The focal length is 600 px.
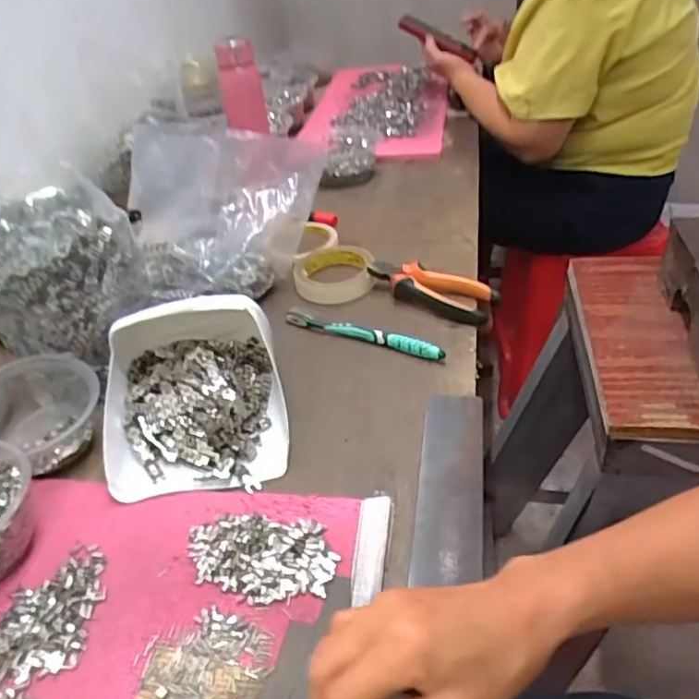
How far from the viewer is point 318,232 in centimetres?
82.0

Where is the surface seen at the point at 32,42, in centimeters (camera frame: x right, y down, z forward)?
(-42.3, -40.9, 79.3)

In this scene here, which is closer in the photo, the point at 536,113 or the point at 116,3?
the point at 536,113

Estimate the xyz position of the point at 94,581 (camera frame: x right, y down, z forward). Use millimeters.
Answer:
(-180, 163, 420)

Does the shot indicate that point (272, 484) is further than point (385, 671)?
Yes

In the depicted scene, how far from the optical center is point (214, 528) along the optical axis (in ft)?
1.449

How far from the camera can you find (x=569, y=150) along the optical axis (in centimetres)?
105.6

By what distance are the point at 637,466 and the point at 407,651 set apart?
0.385m

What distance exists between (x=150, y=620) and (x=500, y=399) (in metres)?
1.179

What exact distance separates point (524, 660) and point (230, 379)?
1.117ft

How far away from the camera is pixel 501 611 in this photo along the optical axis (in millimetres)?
296

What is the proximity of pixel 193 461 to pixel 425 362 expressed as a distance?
235 mm

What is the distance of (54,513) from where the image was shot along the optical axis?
466 mm

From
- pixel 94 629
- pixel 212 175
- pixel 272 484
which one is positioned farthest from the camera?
pixel 212 175

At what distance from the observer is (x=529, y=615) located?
0.298 metres

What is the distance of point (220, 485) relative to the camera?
0.485 meters

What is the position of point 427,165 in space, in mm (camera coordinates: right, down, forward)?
(126, -299, 968)

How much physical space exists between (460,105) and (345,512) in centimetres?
98.9

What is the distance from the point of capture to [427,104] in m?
1.211

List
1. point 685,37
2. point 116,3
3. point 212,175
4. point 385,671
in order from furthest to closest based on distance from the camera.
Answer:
point 116,3 > point 685,37 > point 212,175 > point 385,671

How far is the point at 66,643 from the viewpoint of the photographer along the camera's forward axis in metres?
0.385

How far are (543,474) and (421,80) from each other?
2.805 feet

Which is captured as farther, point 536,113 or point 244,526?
point 536,113
